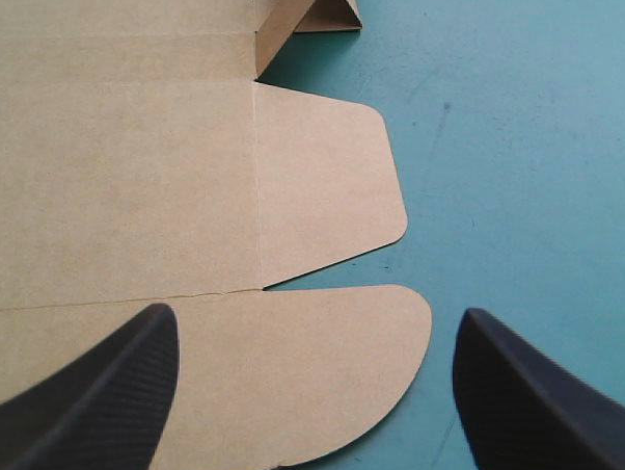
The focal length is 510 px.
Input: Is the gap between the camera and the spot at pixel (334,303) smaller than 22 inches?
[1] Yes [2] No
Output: 1
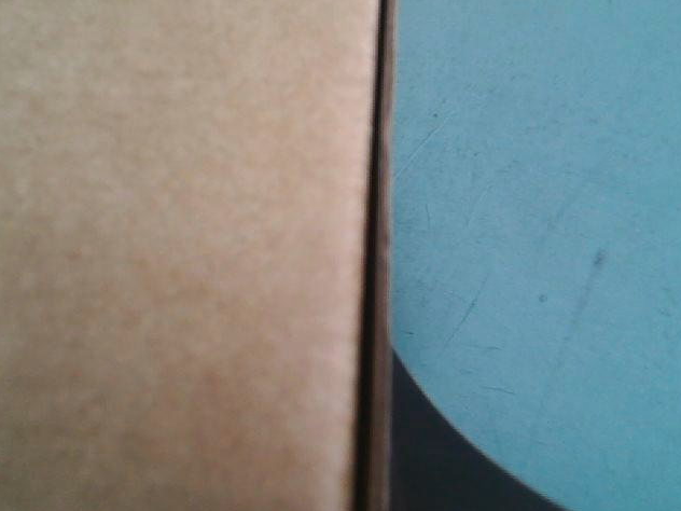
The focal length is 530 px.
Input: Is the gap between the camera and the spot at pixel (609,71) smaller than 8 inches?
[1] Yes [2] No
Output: 2
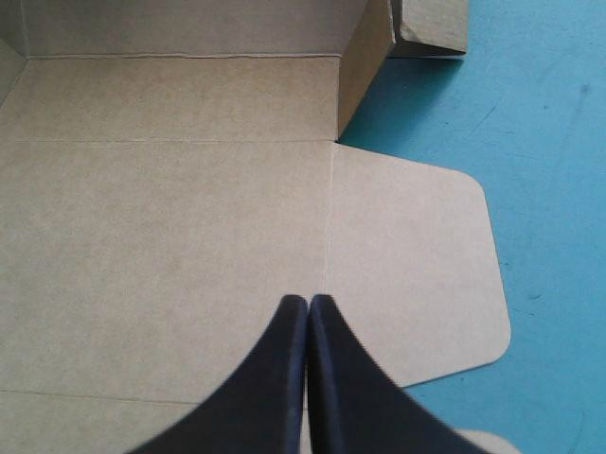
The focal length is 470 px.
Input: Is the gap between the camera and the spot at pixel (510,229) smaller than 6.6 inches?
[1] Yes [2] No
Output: 2
